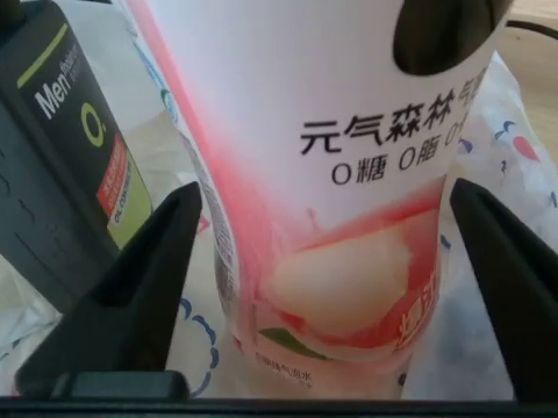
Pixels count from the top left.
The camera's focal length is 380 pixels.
How do the spot at pixel 38,191 and the spot at pixel 100,387 compare, which is closer to the camera? Tell me briefly.

I'd say the spot at pixel 100,387.

Along the viewing direction, how far away is the spot at pixel 150,144 in centimetres? Tell me briefly.

Depth: 22.3 centimetres.

What's the depth to the spot at pixel 74,96 in centimetres? Tell me briefly.

About 12.6 centimetres.

Can you see whether the spot at pixel 556,382 or the spot at pixel 27,121 is farther from the camera? Tell me briefly.

It would be the spot at pixel 27,121.

what is the distance from camera to the grey bottle at 23,173 minus the distance to the spot at pixel 539,347
Use centimetres. Tell me briefly.

Approximately 3.3 centimetres.

